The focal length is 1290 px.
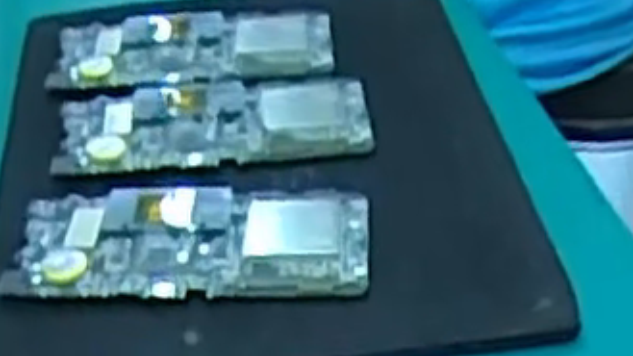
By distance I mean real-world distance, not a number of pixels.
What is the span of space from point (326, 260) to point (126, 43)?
0.751 feet

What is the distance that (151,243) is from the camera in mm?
564

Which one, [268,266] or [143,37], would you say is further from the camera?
[143,37]

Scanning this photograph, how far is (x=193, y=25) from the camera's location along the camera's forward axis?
0.73 meters

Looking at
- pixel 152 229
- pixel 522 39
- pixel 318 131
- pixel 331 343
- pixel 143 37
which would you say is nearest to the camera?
pixel 331 343

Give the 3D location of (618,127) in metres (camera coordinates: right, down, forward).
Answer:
(0.270, -0.045, 1.180)

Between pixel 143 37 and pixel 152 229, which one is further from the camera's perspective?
pixel 143 37

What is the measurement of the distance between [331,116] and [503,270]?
0.471ft

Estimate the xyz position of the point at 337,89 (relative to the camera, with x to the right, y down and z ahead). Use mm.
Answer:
(11, -45, 658)

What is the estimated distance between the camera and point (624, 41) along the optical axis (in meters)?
1.13

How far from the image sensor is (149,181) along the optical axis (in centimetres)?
59.9

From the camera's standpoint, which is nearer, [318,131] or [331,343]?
[331,343]

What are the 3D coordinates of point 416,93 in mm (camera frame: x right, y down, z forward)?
(51, -44, 667)

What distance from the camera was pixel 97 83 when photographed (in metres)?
0.69

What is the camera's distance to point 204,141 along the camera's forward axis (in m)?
0.64

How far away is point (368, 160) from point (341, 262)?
86mm

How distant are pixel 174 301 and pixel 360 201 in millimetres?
101

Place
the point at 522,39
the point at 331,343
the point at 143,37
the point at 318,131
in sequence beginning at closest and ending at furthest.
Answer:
the point at 331,343, the point at 318,131, the point at 143,37, the point at 522,39

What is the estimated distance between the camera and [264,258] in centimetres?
54.6

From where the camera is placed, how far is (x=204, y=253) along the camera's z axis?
556 mm

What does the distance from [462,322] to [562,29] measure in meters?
0.60

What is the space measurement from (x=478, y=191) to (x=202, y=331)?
15.0 centimetres

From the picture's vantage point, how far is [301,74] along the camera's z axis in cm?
69.2
